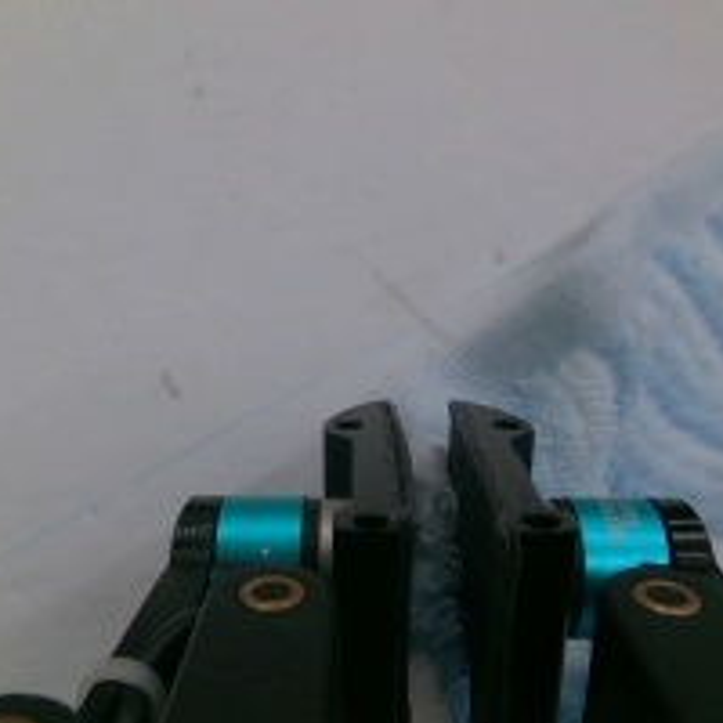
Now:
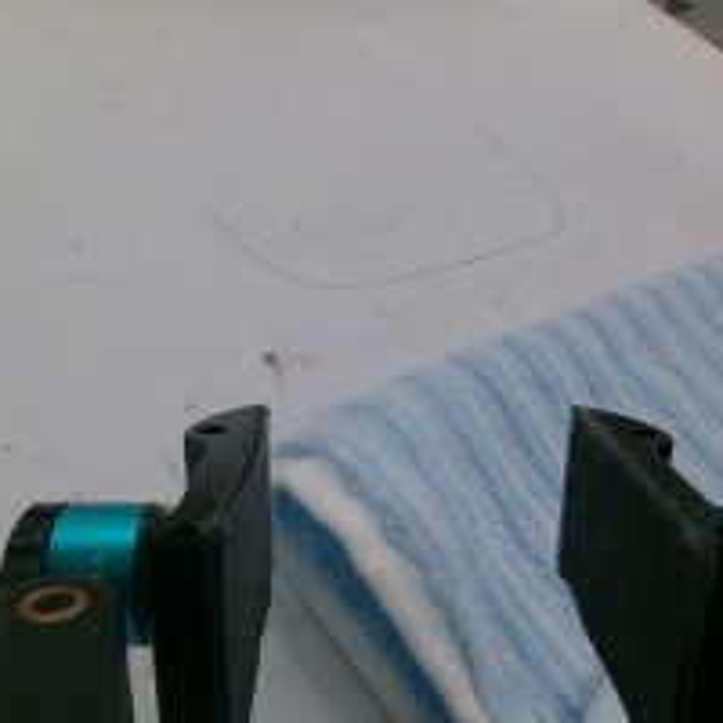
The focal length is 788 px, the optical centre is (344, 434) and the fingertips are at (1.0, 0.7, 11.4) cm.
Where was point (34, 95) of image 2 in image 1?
[92, 102]
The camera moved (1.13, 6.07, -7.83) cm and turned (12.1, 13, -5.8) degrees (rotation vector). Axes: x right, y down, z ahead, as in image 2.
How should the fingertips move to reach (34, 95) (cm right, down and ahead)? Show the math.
Match in image 1: (92, 102)
Lens distortion: small
Without the rotation = (92, 102) rotated by (-12.1, -13, 5.8) degrees = (-69, 230)
Shift in y = 230 - 95 = 135 px
Pixels from centre = 230 - 434 = -204 px
Depth = (focal length · move down - pixels from centre · move ahead) / shift = (788 · 6.07 - (-204) · (-7.83)) / 135 = (4783.16 - 1597.32) / 135 = 3185.84 / 135 = 23.6 cm
Right of the camera = (x - centre x) · depth / focal length = (34 - 344) · 23.6 / 788 = -9.3 cm
Down from the camera = (y - centre y) · depth / focal length = (95 - 434) · 23.6 / 788 = -10.2 cm
From the fingertips = (right, down, depth) - fingertips = (-9.3, -10.2, 23.6) - (1.0, 0.7, 11.4) = (-10.3, -10.9, 12.2) cm
Between the fingers? no
